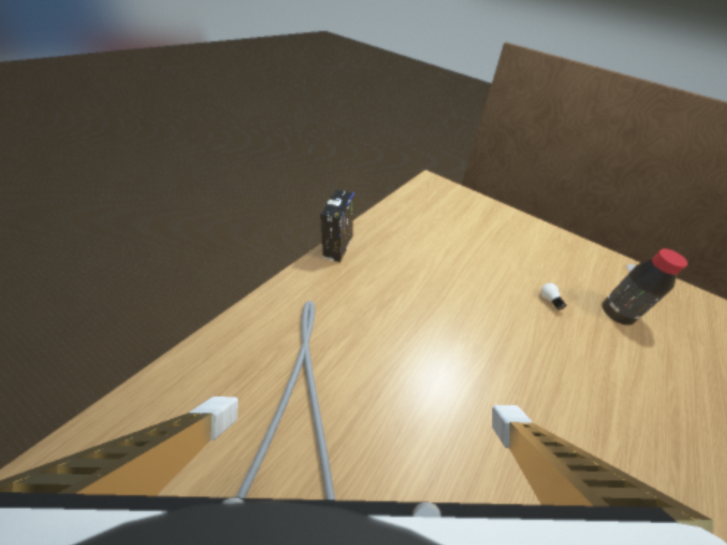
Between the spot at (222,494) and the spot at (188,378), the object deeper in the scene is the spot at (188,378).
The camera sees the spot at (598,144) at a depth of 0.677 m.
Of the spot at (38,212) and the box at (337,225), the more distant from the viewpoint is the spot at (38,212).
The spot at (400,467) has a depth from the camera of 0.276 m.
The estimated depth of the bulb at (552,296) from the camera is 0.400 m.
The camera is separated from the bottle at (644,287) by 0.349 m.
